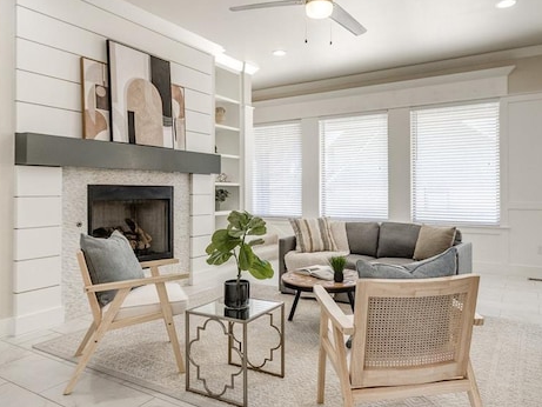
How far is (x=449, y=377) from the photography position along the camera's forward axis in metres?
1.70

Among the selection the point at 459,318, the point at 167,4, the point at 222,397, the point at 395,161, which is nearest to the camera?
the point at 459,318

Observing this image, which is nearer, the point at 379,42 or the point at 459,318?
the point at 459,318

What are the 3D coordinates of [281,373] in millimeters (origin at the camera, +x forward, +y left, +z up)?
(2500, -70, -1017)

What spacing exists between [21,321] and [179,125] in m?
2.33

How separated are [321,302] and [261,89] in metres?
5.77

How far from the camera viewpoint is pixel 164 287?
2.59 m

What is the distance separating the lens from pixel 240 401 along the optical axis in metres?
2.22

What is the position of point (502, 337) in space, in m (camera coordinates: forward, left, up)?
(3.07, -1.79, -1.02)

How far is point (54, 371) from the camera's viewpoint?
2.65 m

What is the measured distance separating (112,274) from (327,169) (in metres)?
4.56

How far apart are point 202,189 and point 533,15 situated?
4094 millimetres

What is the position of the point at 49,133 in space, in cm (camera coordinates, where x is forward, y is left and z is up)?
(337, 182, 59)

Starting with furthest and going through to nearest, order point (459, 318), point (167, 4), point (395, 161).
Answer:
point (395, 161) → point (167, 4) → point (459, 318)

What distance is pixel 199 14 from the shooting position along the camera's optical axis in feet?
13.3

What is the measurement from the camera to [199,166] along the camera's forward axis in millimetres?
4709

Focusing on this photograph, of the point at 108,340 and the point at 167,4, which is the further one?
the point at 167,4

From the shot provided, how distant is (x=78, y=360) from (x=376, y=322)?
84.0 inches

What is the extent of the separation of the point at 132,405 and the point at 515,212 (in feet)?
16.0

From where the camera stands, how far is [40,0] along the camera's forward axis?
325 centimetres

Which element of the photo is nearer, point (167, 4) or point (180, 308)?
point (180, 308)

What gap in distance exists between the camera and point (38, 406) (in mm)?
2244

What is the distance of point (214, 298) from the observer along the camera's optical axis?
4228 mm
